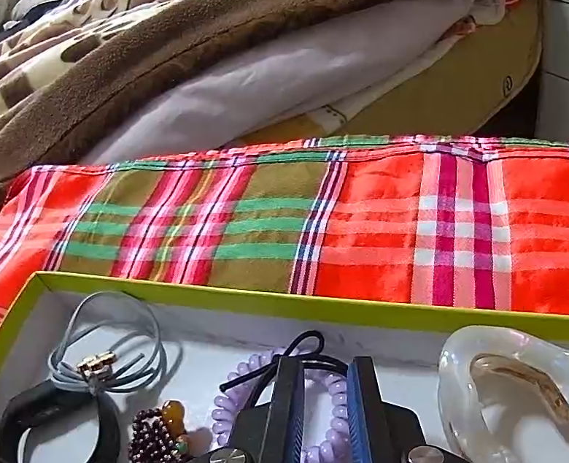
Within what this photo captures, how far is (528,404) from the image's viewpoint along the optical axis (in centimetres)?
13.1

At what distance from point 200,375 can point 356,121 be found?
0.420m

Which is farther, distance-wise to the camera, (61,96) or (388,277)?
(61,96)

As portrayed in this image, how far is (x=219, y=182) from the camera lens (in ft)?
0.858

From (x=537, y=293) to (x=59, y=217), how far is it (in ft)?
0.927

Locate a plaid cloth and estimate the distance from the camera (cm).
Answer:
(470, 221), 18.8 cm

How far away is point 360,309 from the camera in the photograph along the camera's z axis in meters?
0.145

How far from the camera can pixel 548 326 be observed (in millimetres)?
120

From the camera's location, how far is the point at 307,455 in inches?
5.35

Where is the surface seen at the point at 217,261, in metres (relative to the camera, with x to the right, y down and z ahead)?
(-0.032, 0.014, 0.214)

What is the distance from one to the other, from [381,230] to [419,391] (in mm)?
77

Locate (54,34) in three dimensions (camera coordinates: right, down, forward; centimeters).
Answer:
(-53.6, -45.7, 87.0)

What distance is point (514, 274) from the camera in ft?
0.549

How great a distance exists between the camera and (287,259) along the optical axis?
7.90 inches

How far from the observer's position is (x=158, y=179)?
0.281m

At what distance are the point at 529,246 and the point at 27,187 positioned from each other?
343 mm

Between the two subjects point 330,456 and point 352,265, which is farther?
point 352,265

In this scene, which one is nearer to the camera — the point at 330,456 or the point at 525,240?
the point at 330,456
